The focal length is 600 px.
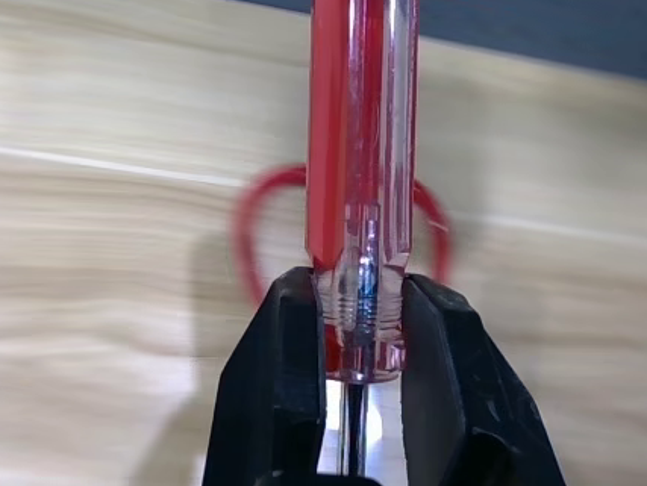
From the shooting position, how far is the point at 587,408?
0.736ft

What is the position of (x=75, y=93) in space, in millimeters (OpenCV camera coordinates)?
(-103, -62, 248)

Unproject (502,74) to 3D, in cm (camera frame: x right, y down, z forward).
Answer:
(8.5, -8.0, 28.5)

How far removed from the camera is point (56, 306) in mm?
212

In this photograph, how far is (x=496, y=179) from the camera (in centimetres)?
26.1

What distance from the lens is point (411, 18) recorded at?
0.124 metres

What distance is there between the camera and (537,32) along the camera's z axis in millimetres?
295

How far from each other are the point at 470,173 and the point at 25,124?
186 millimetres

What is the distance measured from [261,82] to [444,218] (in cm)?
10.0

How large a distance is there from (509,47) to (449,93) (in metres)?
0.045

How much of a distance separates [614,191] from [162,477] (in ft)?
0.726

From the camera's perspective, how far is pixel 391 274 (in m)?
0.119

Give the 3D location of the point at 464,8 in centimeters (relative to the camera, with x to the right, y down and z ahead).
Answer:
(6.8, -11.3, 29.0)

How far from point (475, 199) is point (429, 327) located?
0.530 ft

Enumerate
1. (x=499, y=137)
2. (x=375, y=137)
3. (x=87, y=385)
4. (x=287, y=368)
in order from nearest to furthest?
(x=287, y=368)
(x=375, y=137)
(x=87, y=385)
(x=499, y=137)

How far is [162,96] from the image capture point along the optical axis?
0.834 ft

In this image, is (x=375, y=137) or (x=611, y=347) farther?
(x=611, y=347)

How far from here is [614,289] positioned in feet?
0.808

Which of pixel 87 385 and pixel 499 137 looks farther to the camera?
pixel 499 137

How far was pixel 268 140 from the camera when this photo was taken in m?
0.253

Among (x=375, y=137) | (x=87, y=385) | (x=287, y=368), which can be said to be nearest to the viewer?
(x=287, y=368)

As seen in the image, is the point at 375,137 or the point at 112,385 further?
the point at 112,385

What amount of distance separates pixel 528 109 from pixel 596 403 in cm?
13.5
